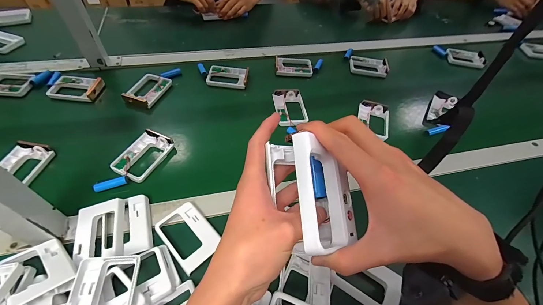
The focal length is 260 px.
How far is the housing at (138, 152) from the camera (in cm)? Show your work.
Edge pixels: (123, 175), (164, 135)
Physical size: about 10.6 cm
Size in pixels = sqrt((164 - 123)^2 + (175 - 135)^2) = 57 px
Distance from the camera = focal length * physical size / size in pixels = 260 * 10.6 / 57 = 48.4 cm
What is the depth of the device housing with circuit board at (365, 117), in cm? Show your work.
Edge pixels: (382, 104), (382, 140)
Physical size: about 8.0 cm
Size in pixels = 140 - 104 = 36 px
Distance from the camera = focal length * physical size / size in pixels = 260 * 8.0 / 36 = 57.8 cm
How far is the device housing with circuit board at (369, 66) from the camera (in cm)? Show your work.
Edge pixels: (349, 65), (389, 68)
Physical size: about 11.4 cm
Size in pixels = sqrt((389 - 349)^2 + (68 - 65)^2) = 40 px
Distance from the camera = focal length * physical size / size in pixels = 260 * 11.4 / 40 = 74.1 cm
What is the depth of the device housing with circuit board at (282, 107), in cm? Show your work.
Edge pixels: (285, 89), (295, 125)
Physical size: about 8.5 cm
Size in pixels = sqrt((295 - 285)^2 + (125 - 89)^2) = 37 px
Distance from the camera = focal length * physical size / size in pixels = 260 * 8.5 / 37 = 59.7 cm
